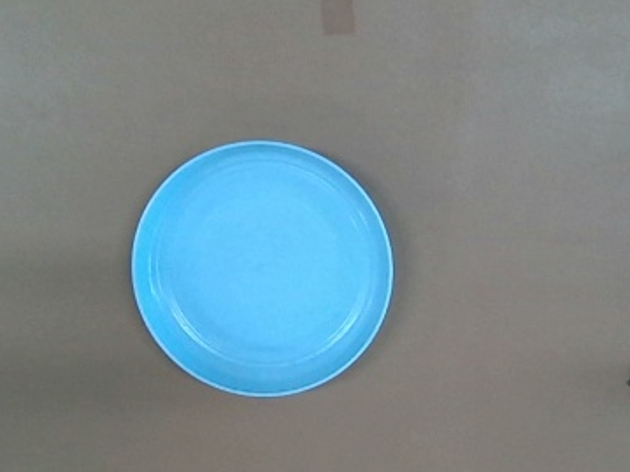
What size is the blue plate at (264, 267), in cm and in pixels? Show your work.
True size ~ 19.8 cm
Opposite edges: (132, 268), (392, 268)
Apparent size = 392 - 132 = 260 px
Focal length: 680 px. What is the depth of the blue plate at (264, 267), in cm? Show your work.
Distance = focal length * true size / apparent size = 680 * 19.8 / 260 = 51.8 cm
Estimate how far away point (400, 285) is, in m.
0.55
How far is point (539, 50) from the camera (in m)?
0.52
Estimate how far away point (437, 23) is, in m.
0.51
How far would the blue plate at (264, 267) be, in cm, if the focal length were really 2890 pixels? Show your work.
Distance = focal length * true size / apparent size = 2890 * 19.8 / 260 = 220.1 cm
